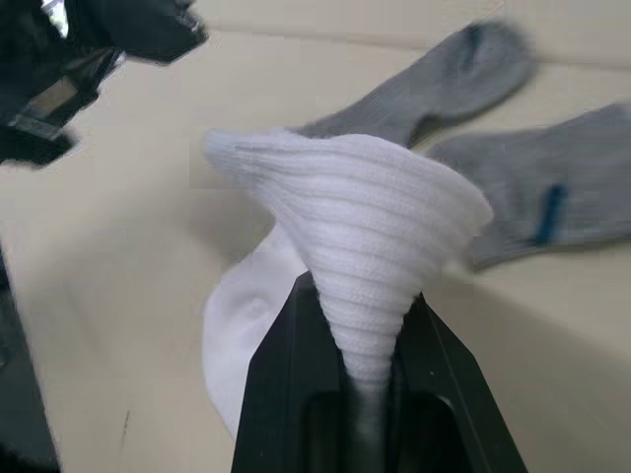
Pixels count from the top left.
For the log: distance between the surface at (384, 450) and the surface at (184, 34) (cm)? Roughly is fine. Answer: 13 cm
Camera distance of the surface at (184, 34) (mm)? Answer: 128 mm
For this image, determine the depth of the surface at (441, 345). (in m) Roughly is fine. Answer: 0.06 m
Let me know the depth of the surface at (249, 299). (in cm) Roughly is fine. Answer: 13 cm
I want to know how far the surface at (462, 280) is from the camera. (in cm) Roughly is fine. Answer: 19 cm
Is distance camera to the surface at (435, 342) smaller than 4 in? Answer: yes
